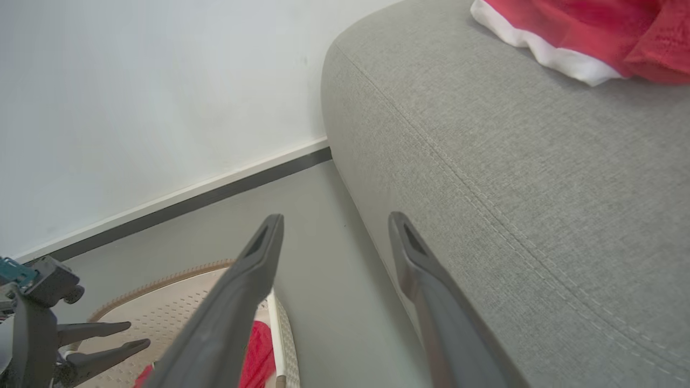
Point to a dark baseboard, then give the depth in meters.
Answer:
[190,205], 0.651 meters

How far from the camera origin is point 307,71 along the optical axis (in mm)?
537

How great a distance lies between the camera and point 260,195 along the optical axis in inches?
26.20

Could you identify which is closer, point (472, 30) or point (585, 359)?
point (585, 359)

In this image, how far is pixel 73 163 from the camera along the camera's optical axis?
1.646ft

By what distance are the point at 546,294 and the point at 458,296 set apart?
0.104m

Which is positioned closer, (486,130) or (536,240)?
(536,240)

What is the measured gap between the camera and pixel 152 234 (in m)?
0.643

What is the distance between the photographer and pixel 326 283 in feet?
1.626

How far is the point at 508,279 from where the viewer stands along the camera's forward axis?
15.6 cm

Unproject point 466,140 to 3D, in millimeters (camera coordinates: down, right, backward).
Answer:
(-55, 89, -197)

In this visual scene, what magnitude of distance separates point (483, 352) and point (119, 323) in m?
0.495

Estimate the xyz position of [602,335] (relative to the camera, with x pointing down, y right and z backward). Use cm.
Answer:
(6.0, 12.7, -12.5)

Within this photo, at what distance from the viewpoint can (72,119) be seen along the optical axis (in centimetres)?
45.3

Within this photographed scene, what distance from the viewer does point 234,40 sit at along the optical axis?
0.459 metres

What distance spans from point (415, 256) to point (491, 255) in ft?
0.329

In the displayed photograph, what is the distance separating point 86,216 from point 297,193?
0.485 metres

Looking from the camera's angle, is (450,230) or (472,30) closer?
(450,230)
